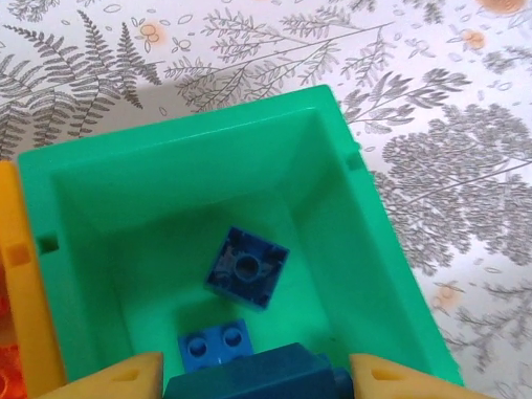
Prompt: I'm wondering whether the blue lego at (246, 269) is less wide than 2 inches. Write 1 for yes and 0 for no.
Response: 1

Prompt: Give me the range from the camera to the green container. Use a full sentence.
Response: The depth of the green container is 7.6 inches.

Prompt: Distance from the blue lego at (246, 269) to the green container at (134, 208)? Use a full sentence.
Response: The actual distance between the green container at (134, 208) and the blue lego at (246, 269) is close to 2.4 inches.

